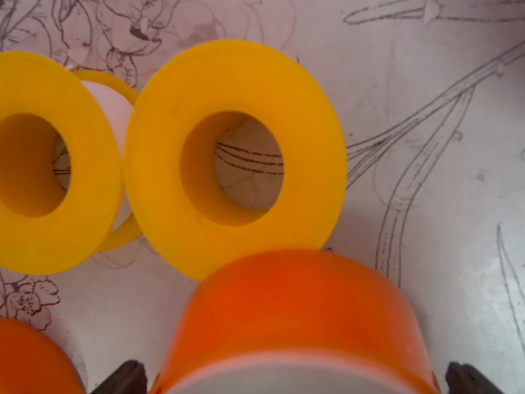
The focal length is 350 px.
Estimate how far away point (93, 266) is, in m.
0.122
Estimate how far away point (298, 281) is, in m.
0.075
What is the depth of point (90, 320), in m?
0.124
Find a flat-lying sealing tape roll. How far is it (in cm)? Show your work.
Pixel: (228, 80)
Endpoints: (126, 182), (339, 125)
Span in the image = sqrt((339 - 126)**2 + (182 - 125)**2) = 220 px
Physical span ~ 5.8 cm
Distance = focal length * physical span / span in the image = 350 * 5.8 / 220 = 9.2 cm
